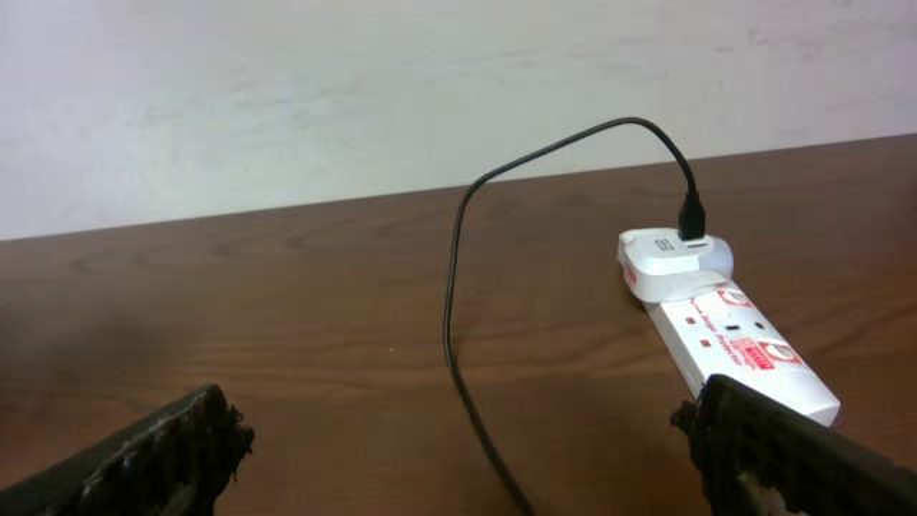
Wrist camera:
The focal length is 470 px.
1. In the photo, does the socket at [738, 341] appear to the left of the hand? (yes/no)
no
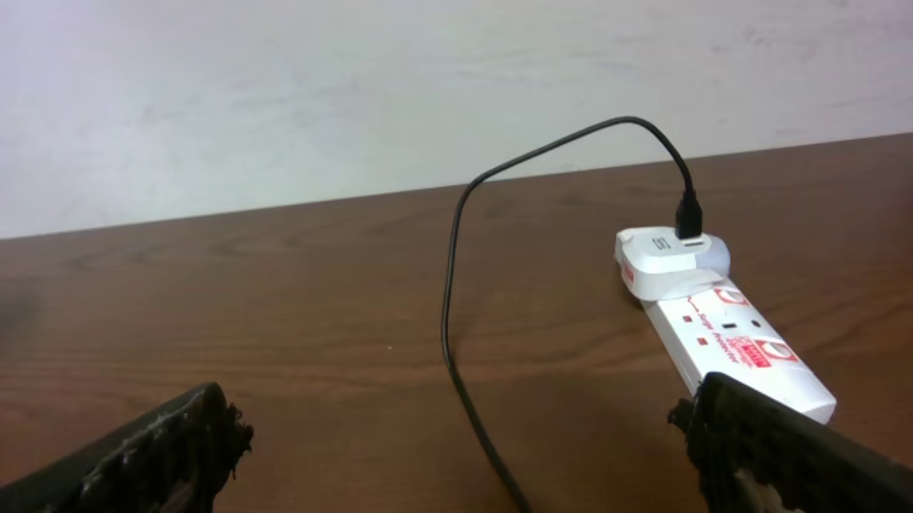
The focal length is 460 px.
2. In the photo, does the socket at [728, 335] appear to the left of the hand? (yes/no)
no
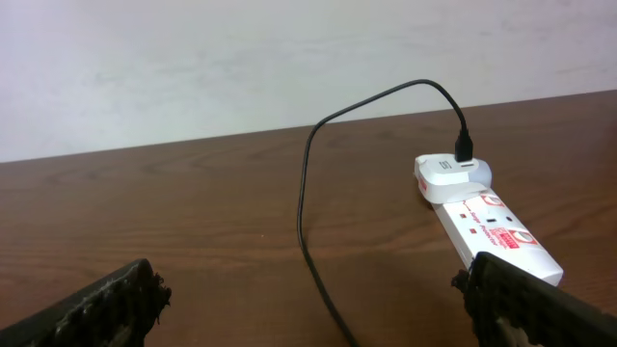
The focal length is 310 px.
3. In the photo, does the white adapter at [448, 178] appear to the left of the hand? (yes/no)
no
